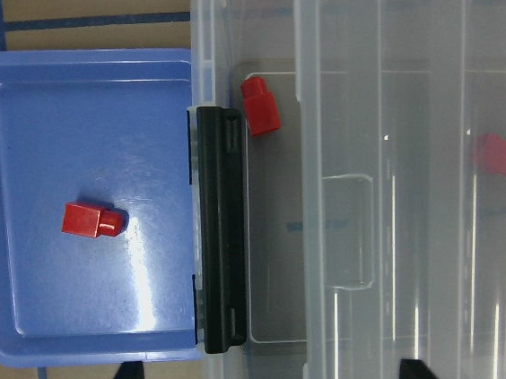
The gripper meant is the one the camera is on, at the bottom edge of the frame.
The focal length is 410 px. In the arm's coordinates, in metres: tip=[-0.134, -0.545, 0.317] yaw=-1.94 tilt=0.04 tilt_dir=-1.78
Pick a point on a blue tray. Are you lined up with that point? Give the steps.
Blue tray: at (61, 127)
Going straight down, the gripper lands at: (249, 271)
Error right in the picture ≈ -0.196 m
Error up in the picture ≈ 0.125 m
Picture right, in the arm's axes = (cos(yaw), sin(yaw)) = (cos(-1.94), sin(-1.94)) = (-0.361, -0.933)
Picture up, in the arm's axes = (-sin(yaw), cos(yaw)) = (0.933, -0.361)
Move = error right × picture right + error up × picture up = -0.196 × (-0.361, -0.933) + 0.125 × (0.933, -0.361) = (0.187, 0.138) m
Goal = tip + move = (-0.134, -0.545) + (0.187, 0.138) = (0.053, -0.407) m
Length of the move = √(0.187² + 0.138²) = 0.232 m
Lined up (within 0.02 m)? 0.232 ≥ 0.02, so no
